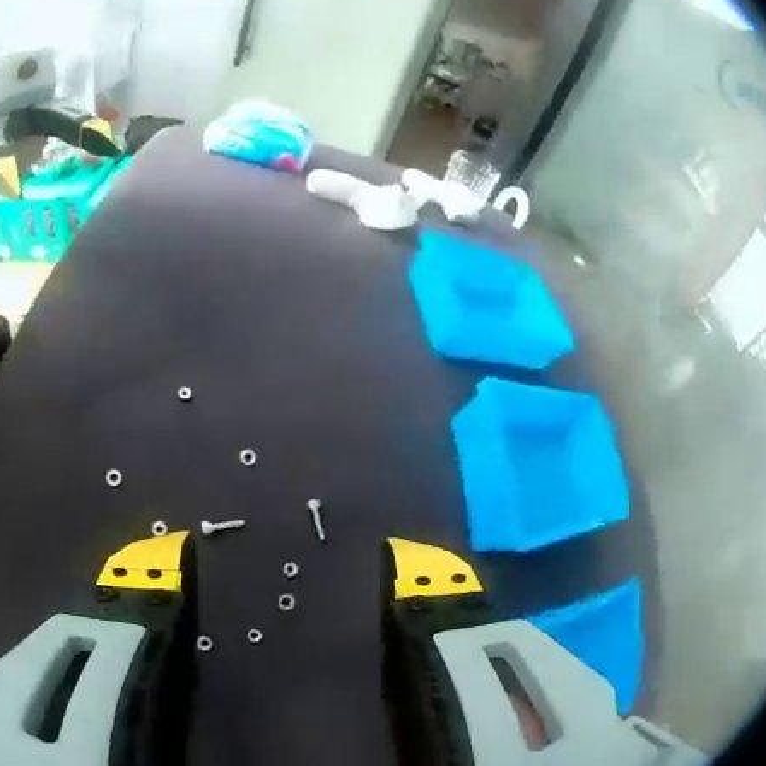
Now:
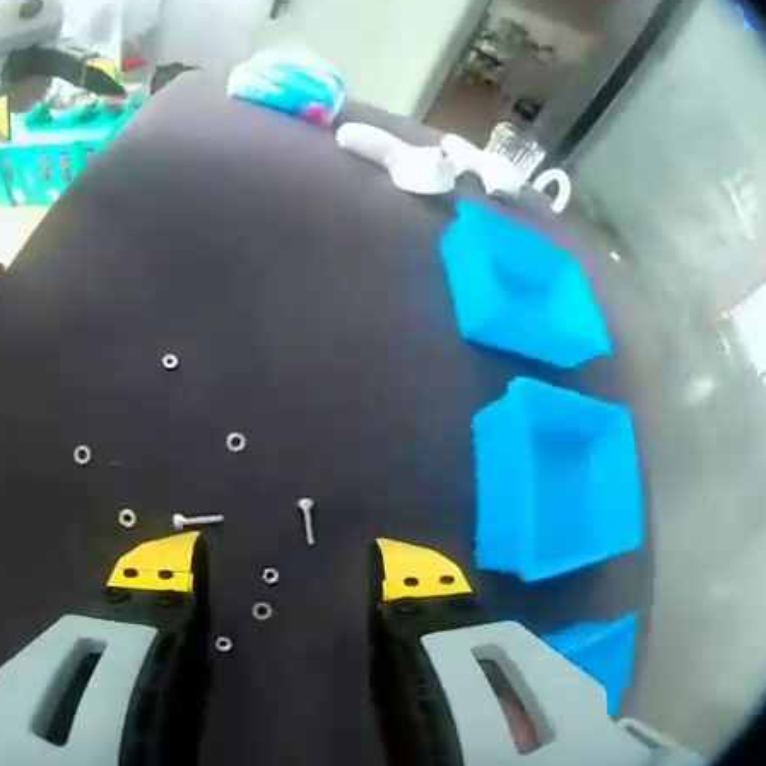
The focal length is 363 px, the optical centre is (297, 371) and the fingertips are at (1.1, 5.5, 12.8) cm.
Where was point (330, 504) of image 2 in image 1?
[336, 505]
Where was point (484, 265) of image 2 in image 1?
[448, 287]
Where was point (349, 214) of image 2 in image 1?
[323, 253]
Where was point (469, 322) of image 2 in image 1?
[439, 338]
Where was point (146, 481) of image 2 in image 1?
[171, 497]
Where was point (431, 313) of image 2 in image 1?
[405, 334]
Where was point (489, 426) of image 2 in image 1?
[467, 427]
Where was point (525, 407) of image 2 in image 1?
[497, 405]
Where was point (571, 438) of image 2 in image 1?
[547, 429]
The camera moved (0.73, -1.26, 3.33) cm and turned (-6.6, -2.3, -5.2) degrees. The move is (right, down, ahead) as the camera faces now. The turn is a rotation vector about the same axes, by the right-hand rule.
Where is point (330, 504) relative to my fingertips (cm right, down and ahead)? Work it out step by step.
In image 1: (336, 505)
Lens distortion: small
With the camera's turn undone = (336, 505) rotated by (6.6, 2.3, 5.2) degrees = (339, 463)
Shift in y = 463 − 504 = -41 px
Pixels from centre = 463 − 371 = 92 px
Depth = (focal length × move down − pixels from centre × move ahead) / shift = (363 × (-1.26) − 92 × 3.33) / (-41) = (-457.38 − 306.36) / (-41) = -763.74 / (-41) = 18.6 cm
Right of the camera ≈ 1.8 cm
Down from the camera ≈ 7.2 cm
From the fingertips = (right, down, depth) − fingertips = (1.8, 7.2, 18.6) − (1.1, 5.5, 12.8) = (0.7, 1.7, 5.8) cm
Between the fingers? no
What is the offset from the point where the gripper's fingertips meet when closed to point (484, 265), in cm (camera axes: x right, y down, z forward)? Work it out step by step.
In image 1: (448, 287)
Lens distortion: too large to triangulate
Depth by eye ≈ 23.9 cm
Right of the camera ≈ 14.0 cm
Down from the camera ≈ -7.9 cm
From the fingertips = (right, down, depth) − fingertips = (14.0, -7.9, 23.9) − (1.1, 5.5, 12.8) = (12.9, -13.4, 11.1) cm
Between the fingers? no
